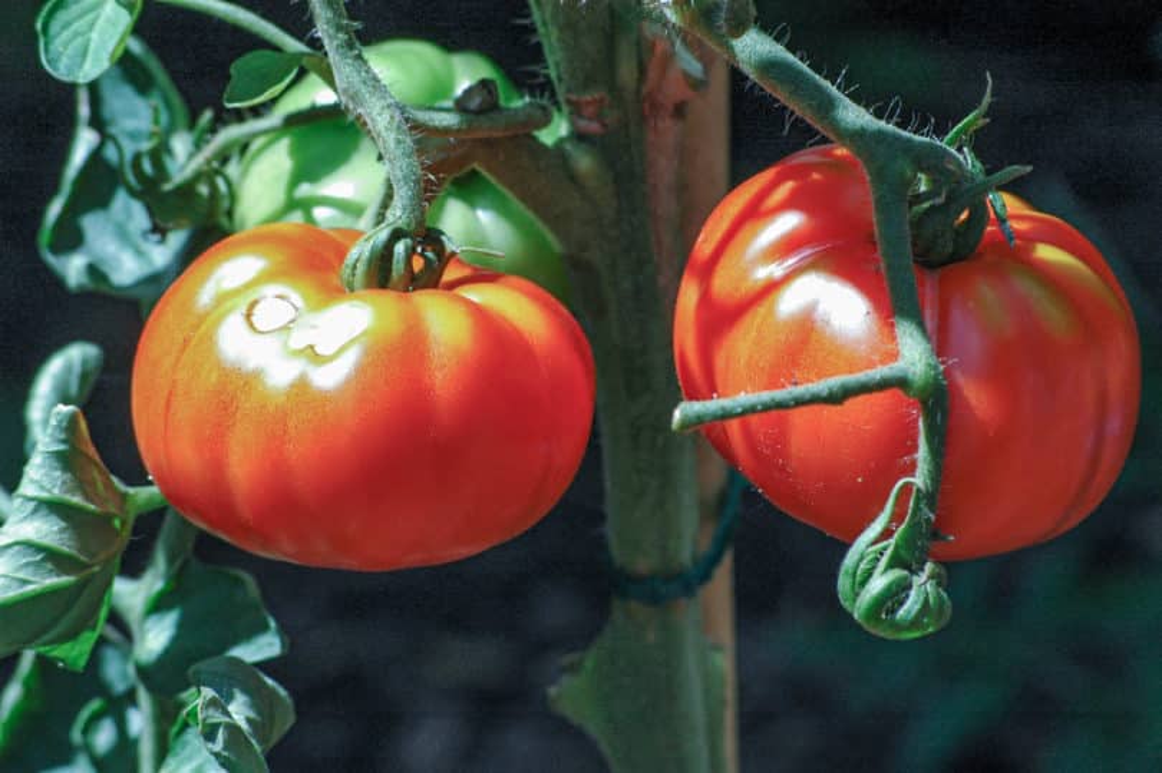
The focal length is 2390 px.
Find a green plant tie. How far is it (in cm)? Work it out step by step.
Position in the image: (697, 568)
Opposite edges: (637, 601), (749, 484)
Apparent span = √((749 - 637)² + (601 - 484)²) = 162 px
Physical span ≈ 3.5 cm
Distance = focal length · physical span / apparent span = 2390 · 3.5 / 162 = 51.6 cm
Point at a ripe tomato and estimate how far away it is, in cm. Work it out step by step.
Position in the image: (356, 405)
Opposite edges: (132, 383), (588, 430)
Apparent span = √((588 - 132)² + (430 - 383)²) = 458 px
Physical span ≈ 8.0 cm
Distance = focal length · physical span / apparent span = 2390 · 8.0 / 458 = 41.7 cm
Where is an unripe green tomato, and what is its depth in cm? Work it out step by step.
Position in the image: (357, 172)
Opposite edges: (251, 144), (555, 241)
Apparent span = √((555 - 251)² + (241 - 144)²) = 319 px
Physical span ≈ 6.8 cm
Distance = focal length · physical span / apparent span = 2390 · 6.8 / 319 = 50.9 cm
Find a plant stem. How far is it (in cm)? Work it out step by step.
Position in the image: (911, 353)
Opposite edges: (888, 161), (923, 562)
Apparent span = √((923 - 888)² + (562 - 161)²) = 403 px
Physical span ≈ 6.6 cm
Distance = focal length · physical span / apparent span = 2390 · 6.6 / 403 = 39.1 cm
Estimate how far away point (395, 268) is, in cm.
41.9
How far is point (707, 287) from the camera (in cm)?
42.7
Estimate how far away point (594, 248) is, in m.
0.475
